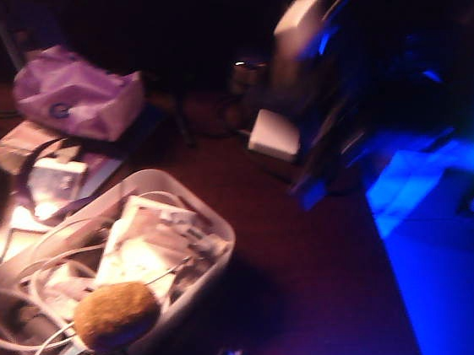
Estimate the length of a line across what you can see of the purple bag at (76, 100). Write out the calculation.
Physical size ≈ 9.9 cm
Endpoints: (65, 132), (89, 63)
Apparent size = √((89 - 65)² + (132 - 63)²) = 73 px
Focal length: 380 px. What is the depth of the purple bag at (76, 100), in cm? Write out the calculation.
Distance = focal length · physical size / apparent size = 380 · 9.9 / 73 = 51.5 cm
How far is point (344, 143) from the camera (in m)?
0.26
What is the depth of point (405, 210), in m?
0.80
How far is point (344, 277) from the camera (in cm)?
52.9
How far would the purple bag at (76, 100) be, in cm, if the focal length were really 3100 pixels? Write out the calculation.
Distance = focal length · physical size / apparent size = 3100 · 9.9 / 73 = 420.4 cm
